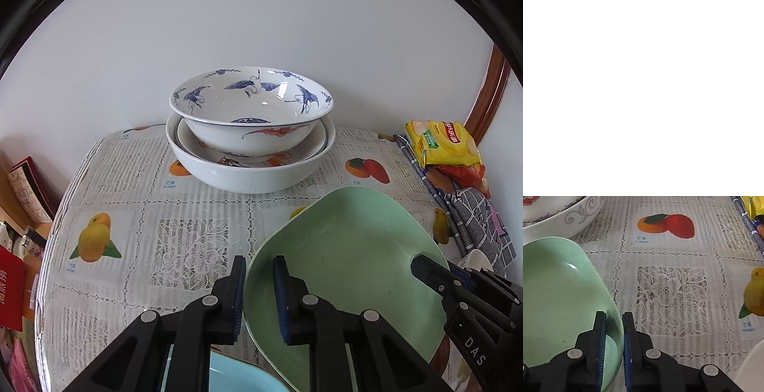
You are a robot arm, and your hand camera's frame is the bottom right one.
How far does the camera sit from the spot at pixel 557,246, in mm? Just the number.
142
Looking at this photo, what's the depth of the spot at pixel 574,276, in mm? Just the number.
148
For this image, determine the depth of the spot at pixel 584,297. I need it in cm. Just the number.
14.5
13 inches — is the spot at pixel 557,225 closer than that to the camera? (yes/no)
Yes
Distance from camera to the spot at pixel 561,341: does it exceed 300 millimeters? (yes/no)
No
